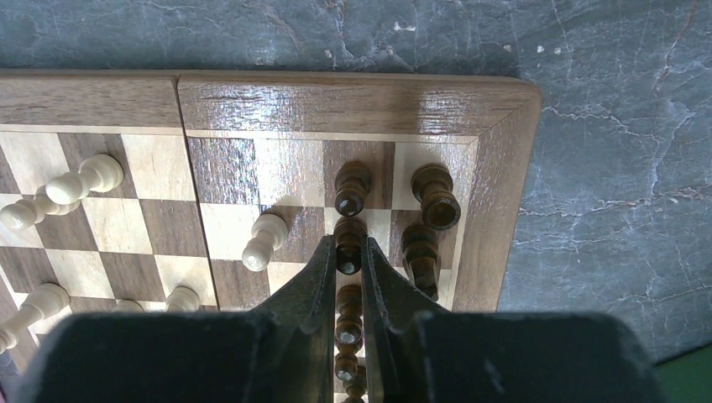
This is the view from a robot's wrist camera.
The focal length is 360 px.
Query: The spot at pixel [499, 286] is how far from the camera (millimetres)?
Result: 174 mm
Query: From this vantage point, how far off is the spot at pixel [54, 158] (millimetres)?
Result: 162 mm
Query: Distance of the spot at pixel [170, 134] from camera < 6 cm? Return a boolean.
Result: false
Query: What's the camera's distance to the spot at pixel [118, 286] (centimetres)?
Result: 19.2 cm
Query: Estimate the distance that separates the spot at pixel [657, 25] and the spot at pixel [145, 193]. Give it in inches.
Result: 9.1 in
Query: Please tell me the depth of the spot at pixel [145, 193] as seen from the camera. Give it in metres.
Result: 0.166 m
